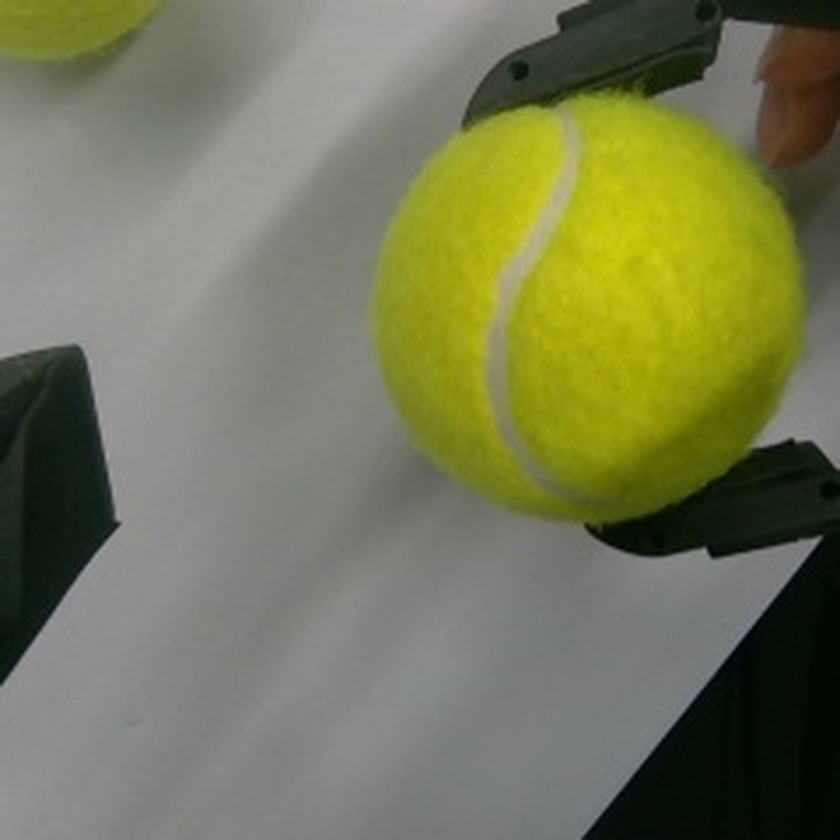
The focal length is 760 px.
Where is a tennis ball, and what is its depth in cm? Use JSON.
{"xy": [589, 299], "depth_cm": 9.4}
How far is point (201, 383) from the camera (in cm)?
18.1
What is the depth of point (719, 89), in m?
0.19
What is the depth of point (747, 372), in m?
0.10
